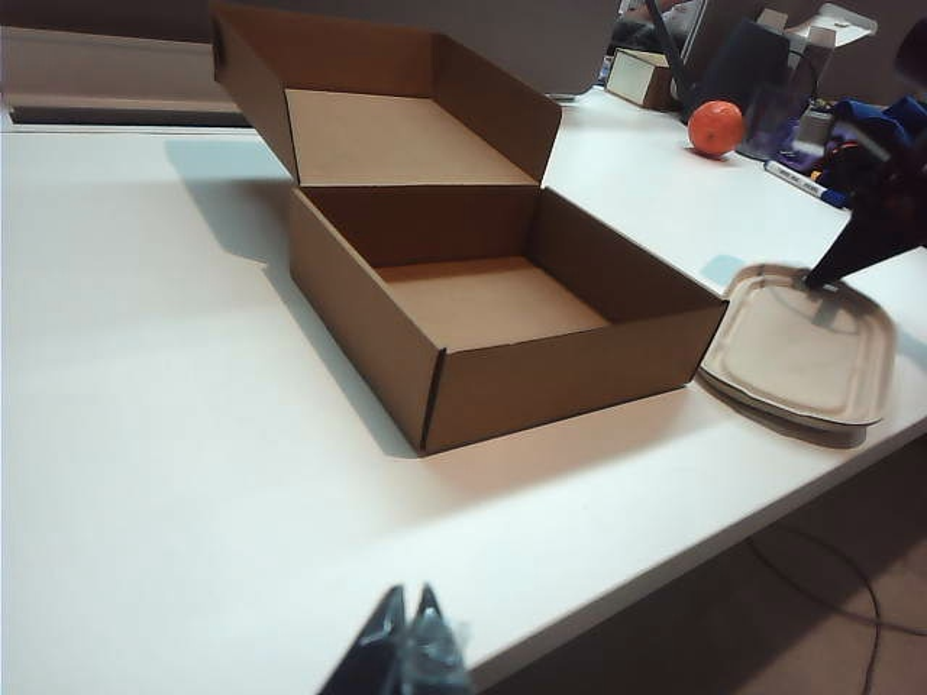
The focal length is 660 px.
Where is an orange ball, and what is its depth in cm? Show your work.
Position in the image: (716, 128)
Opposite edges: (715, 100), (715, 159)
Size in the image = 159 - 100 = 59 px
True size ≈ 8.3 cm
Distance from the camera = focal length * true size / size in the image = 660 * 8.3 / 59 = 92.8 cm
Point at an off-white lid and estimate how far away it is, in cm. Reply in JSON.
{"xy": [801, 345], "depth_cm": 49.8}
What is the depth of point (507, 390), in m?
0.331
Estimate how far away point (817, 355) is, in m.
0.490
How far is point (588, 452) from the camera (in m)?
0.357
